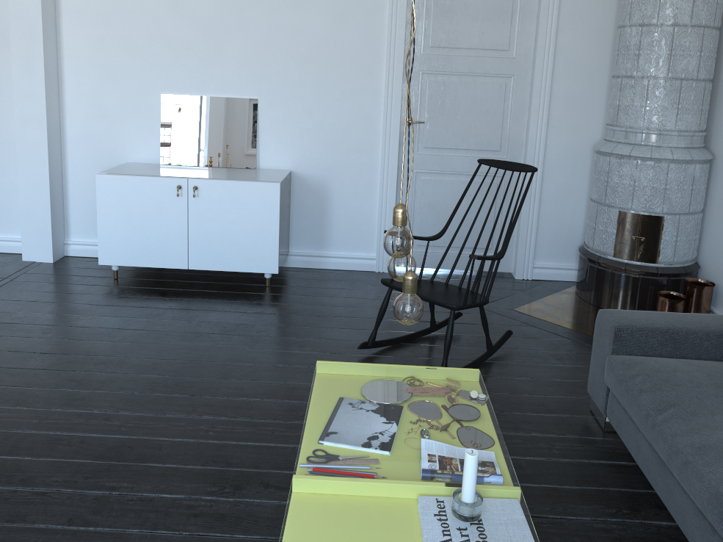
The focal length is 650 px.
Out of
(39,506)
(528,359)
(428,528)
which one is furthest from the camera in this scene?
(428,528)

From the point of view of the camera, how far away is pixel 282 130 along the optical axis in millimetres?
4593

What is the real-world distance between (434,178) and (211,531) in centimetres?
314

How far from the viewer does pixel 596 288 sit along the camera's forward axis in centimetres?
433

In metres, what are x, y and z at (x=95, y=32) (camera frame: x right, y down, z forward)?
(-1.88, -1.68, 4.42)

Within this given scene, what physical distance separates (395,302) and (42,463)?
1652 millimetres

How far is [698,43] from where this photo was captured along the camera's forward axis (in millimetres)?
3755

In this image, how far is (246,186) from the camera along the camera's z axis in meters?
4.16

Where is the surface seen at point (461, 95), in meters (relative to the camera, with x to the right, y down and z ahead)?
(0.72, -1.26, 4.54)

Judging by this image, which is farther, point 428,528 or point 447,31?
point 428,528

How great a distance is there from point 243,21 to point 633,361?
333 centimetres

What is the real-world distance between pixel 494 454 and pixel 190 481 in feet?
30.2

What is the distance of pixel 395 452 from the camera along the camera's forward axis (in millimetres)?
10342

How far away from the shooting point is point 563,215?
4.73 meters

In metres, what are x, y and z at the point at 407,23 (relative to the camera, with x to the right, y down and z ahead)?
(0.32, -1.74, 4.40)

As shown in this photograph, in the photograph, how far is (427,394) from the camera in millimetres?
10638

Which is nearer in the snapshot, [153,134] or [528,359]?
[528,359]

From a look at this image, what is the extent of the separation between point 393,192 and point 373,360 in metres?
1.65

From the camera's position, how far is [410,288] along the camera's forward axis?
5.08 ft

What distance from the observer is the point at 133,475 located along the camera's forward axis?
241 centimetres

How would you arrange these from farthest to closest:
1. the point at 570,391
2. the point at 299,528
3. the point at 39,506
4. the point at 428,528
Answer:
the point at 428,528, the point at 299,528, the point at 570,391, the point at 39,506

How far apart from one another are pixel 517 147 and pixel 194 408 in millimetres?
2968

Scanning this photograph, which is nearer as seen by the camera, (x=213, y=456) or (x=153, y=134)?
(x=213, y=456)
